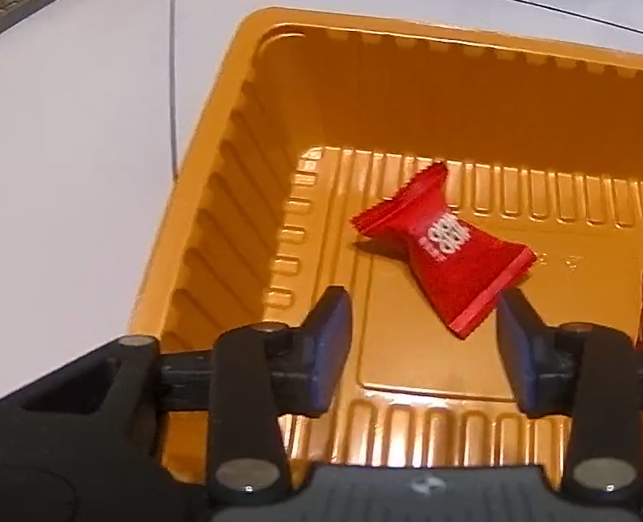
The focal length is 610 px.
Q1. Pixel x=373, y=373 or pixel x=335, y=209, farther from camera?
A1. pixel x=335, y=209

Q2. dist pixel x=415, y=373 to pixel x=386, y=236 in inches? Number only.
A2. 2.3

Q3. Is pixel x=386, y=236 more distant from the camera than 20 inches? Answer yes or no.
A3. no

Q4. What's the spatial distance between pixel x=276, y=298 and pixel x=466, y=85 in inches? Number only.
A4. 5.1

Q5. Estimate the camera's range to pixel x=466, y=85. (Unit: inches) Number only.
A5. 10.5

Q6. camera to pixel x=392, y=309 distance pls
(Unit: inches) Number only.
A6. 10.4

